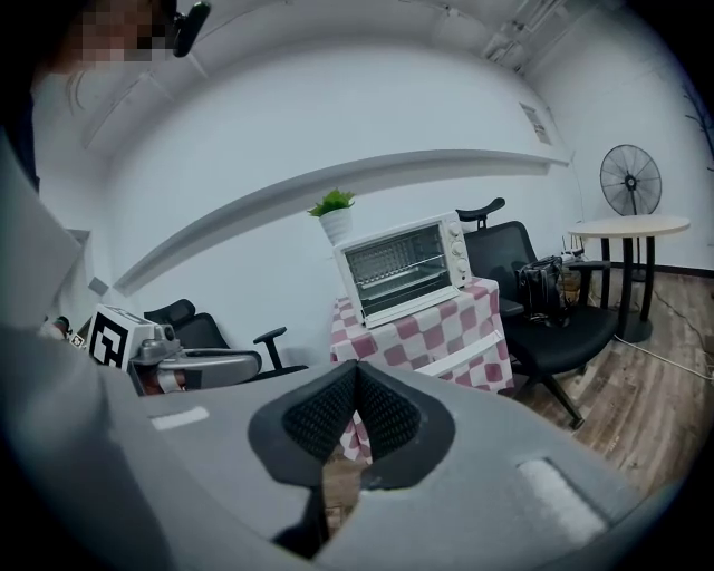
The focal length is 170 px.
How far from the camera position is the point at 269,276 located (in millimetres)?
1028

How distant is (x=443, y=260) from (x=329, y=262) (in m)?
0.693

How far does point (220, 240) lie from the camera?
3.235ft

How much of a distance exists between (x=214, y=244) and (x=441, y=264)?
4.575 ft

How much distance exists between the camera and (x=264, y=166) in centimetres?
81.4

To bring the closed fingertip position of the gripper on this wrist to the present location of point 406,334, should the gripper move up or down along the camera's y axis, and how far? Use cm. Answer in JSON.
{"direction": "down", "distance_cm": 9.9}

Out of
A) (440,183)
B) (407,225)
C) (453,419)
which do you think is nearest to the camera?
(453,419)

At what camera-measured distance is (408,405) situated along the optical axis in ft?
0.198

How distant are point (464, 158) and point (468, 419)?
1609 millimetres

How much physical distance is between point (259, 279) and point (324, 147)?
914mm

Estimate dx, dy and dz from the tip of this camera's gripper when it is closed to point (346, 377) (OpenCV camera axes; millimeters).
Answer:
(1, 3, -16)

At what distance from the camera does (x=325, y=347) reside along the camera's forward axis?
3.611 ft

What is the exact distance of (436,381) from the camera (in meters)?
0.075

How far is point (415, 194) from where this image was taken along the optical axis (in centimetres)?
103.4

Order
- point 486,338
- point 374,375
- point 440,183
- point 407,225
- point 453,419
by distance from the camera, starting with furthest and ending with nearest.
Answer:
point 440,183 → point 407,225 → point 486,338 → point 374,375 → point 453,419

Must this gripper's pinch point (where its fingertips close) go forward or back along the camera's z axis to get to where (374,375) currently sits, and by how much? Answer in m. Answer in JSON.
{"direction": "back", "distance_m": 0.019}

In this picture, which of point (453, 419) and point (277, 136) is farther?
point (277, 136)

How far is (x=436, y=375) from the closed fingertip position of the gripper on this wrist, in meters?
0.341

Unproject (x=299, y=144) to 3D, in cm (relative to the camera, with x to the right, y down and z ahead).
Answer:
(-33.8, -82.3, 81.2)

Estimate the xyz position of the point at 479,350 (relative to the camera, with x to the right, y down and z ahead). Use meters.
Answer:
(0.300, 0.168, 0.343)

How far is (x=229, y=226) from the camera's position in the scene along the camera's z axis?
98.0cm

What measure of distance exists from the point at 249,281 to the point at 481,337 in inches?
50.74

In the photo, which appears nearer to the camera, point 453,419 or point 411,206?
point 453,419

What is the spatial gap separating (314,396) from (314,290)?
101.9 centimetres

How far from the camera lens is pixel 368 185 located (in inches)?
39.87

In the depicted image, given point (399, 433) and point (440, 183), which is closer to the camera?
point (399, 433)

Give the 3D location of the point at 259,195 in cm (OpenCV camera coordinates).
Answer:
(-59.3, -53.1, 88.4)
